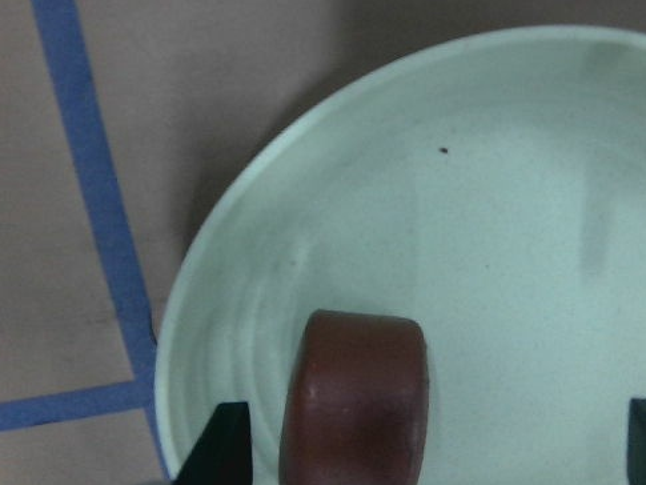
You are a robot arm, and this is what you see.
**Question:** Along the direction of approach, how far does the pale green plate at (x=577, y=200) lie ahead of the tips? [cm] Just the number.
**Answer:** 2.5

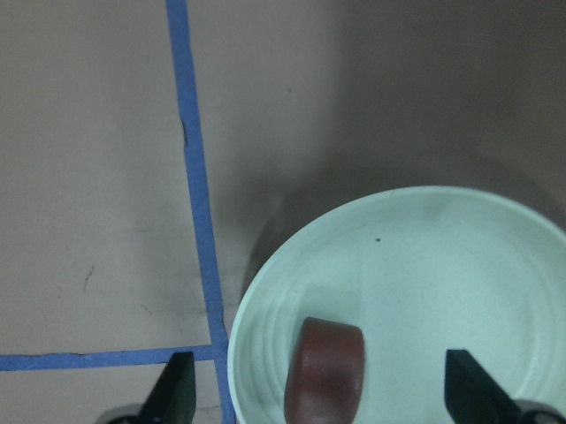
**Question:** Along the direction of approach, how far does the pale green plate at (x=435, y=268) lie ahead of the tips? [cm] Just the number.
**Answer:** 6.6

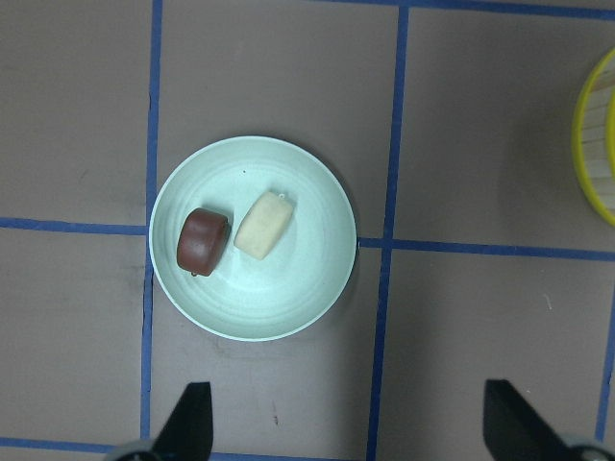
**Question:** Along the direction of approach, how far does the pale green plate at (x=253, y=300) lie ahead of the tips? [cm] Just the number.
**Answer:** 29.5

